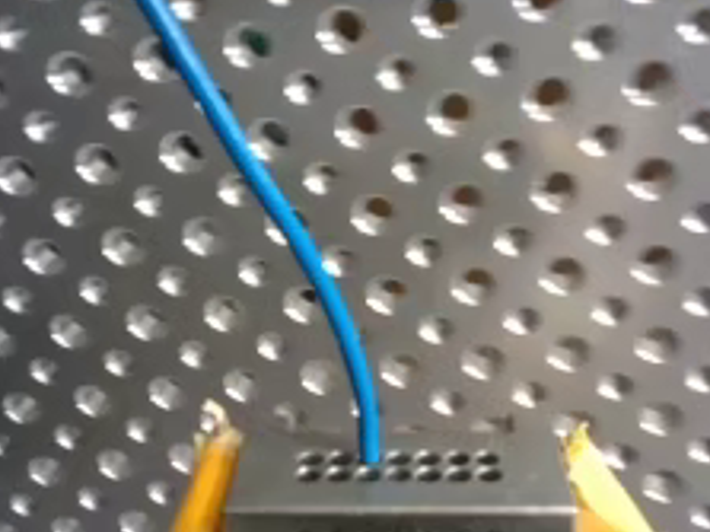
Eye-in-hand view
- Which of the surface at [319, 383] or the grey connector seen at [399, 501] is the shorter distance from the camera?
- The grey connector seen at [399, 501].
- I need to know: is the surface at [660, 195] over 500 mm from the camera? Reply YES or NO.
- NO.
- 100 mm — is the surface at [619, 406] closer than that to the camera? Reply YES or NO.
- NO.
- At what distance from the camera does the surface at [431, 240] appear?
- ~220 mm.
- does the surface at [679, 129] sit further than 90 mm away from the lens
Reply YES or NO.
- YES.
